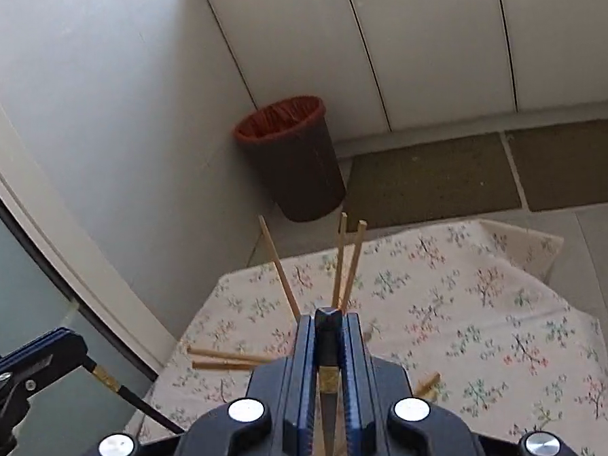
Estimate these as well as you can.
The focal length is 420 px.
Does a 45 centimeters opening suffice to grasp the lined trash bin at column 285, row 141 across its width? True or false?
True
distance from camera to the floral cloth at column 455, row 300? Report lengths in cm. Leave out the unit.
53.9
Length of the lined trash bin at column 285, row 141? Report lengths in cm. Leave out the unit.
37.2
